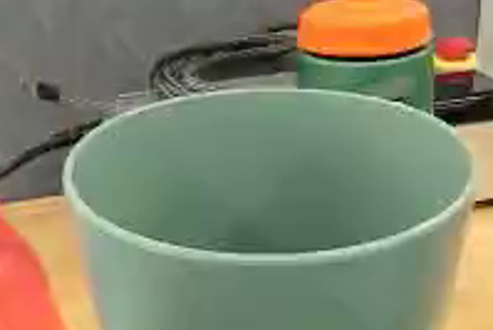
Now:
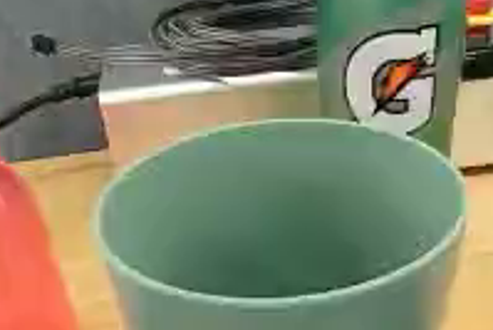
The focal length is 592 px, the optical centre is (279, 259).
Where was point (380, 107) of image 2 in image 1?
hidden
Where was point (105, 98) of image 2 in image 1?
hidden
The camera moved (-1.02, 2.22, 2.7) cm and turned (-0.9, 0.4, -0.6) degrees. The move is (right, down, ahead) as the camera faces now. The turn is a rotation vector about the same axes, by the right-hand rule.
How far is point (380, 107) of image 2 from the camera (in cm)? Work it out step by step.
Same point in image 1: hidden, so can't triangulate
Depth by eye ≈ 29.2 cm
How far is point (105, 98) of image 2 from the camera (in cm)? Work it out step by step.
Same point in image 1: hidden, so can't triangulate
Depth by eye ≈ 41.0 cm
